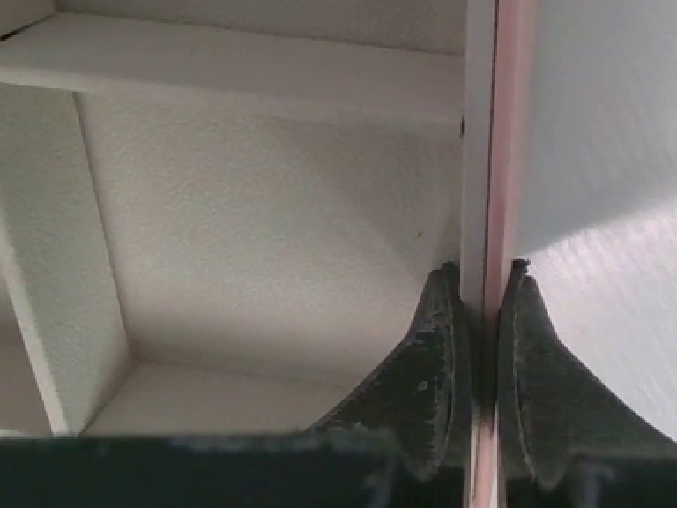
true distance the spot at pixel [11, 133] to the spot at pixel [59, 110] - 0.01 meters
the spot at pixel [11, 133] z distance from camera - 0.14 meters
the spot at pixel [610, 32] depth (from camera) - 0.13 meters
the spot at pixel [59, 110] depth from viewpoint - 0.15 meters
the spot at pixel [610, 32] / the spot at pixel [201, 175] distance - 0.08 meters
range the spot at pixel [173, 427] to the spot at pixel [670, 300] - 0.11 meters
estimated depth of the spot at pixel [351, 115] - 0.12 meters
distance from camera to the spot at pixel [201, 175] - 0.15 meters
